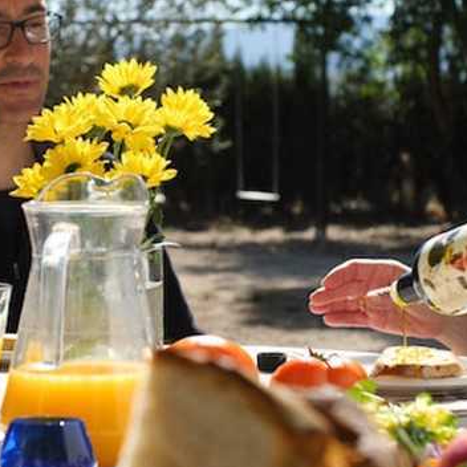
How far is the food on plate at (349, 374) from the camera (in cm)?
232.0
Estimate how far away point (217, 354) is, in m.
2.160
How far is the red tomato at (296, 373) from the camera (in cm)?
219.7
